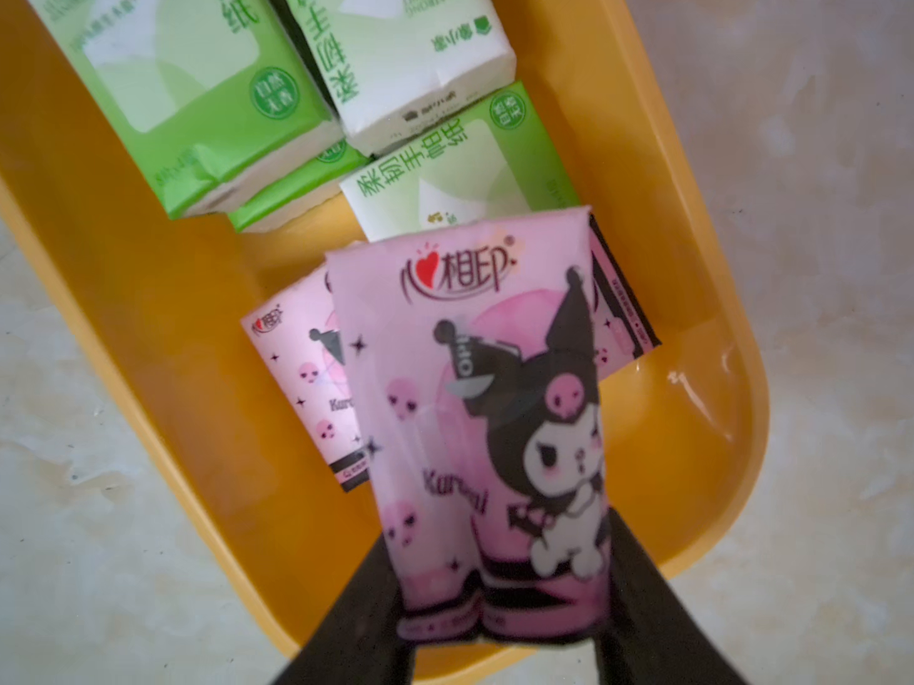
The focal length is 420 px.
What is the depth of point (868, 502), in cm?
20.7
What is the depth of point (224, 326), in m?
0.148
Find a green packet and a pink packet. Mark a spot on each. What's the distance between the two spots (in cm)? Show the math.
Green packet: at (159, 19), depth ≈ 10.9 cm
Pink packet: at (464, 308), depth ≈ 7.0 cm
Difference in the image plane ≈ 10.8 cm
Depth difference = 10.9 − 7.0 = 3.9 cm
Total distance = √(difference in the image plane² + depth difference²) = √(10.8² + 3.9²) = 11.5 cm
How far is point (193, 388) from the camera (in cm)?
12.9
